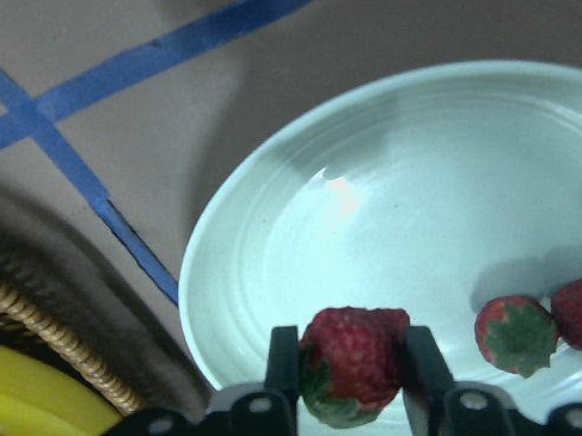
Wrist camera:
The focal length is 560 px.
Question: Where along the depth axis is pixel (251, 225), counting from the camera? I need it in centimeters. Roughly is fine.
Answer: 19 cm

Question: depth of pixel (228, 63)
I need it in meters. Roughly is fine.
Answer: 0.17 m

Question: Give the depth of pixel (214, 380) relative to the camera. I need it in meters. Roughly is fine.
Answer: 0.22 m

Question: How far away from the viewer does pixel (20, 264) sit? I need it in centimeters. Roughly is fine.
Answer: 22 cm

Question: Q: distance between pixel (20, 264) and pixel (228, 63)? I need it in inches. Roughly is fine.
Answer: 5 in

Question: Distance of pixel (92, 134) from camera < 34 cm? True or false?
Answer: True

